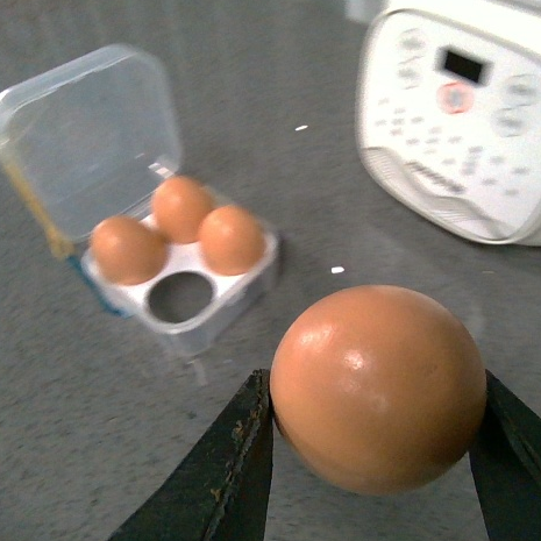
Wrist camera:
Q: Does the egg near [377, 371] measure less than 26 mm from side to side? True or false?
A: False
